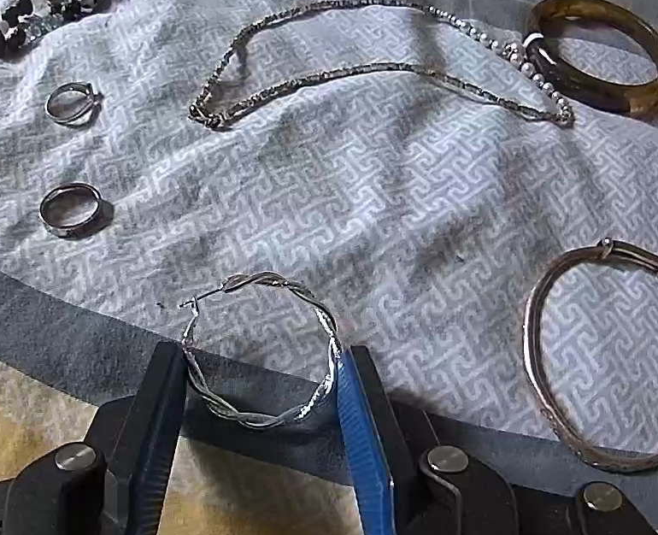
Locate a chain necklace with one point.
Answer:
[373,61]

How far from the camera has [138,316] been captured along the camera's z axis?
0.434 ft

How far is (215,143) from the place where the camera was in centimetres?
16.7

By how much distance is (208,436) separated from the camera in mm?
119

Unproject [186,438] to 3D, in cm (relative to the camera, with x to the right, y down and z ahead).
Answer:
(-3.3, 4.1, 11.8)

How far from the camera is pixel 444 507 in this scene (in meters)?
0.07

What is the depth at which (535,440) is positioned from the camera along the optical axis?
120 millimetres

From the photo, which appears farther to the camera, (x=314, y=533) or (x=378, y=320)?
(x=378, y=320)

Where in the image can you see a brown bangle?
(603, 64)

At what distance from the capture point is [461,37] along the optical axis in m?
0.21

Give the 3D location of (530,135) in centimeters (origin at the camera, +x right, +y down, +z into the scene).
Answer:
(7.2, -4.5, 17.3)

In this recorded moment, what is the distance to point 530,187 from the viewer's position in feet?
0.53

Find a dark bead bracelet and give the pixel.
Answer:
[57, 6]

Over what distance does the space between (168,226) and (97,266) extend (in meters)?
0.02

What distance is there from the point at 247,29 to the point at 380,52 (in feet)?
0.19

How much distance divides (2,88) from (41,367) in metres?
0.13

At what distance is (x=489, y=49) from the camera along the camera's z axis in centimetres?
20.3

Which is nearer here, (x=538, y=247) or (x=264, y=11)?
(x=538, y=247)

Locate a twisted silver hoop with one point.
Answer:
(263, 351)

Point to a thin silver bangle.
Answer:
[626, 355]

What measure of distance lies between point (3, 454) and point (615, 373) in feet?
0.53

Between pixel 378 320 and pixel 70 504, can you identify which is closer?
pixel 70 504
